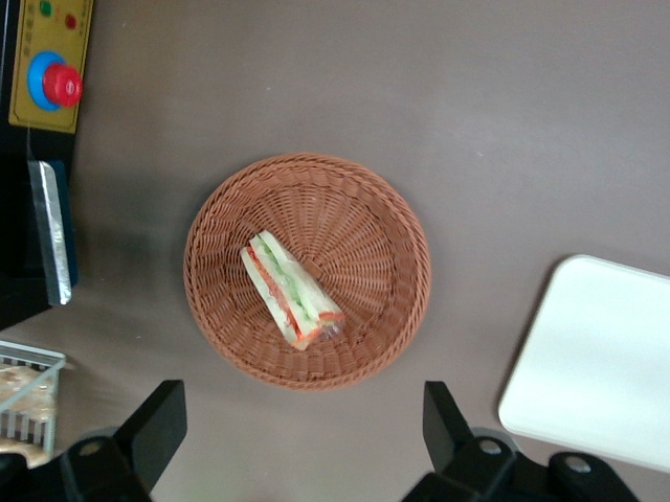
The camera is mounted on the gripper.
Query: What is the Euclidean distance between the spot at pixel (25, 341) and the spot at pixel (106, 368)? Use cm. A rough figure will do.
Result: 12cm
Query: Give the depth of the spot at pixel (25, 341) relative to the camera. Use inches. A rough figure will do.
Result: 22in
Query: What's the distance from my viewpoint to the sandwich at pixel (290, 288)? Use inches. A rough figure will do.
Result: 17in
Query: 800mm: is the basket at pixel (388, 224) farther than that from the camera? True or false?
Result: False
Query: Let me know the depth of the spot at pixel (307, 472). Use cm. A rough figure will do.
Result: 61cm
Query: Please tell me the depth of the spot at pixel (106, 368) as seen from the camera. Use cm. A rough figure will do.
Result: 58cm
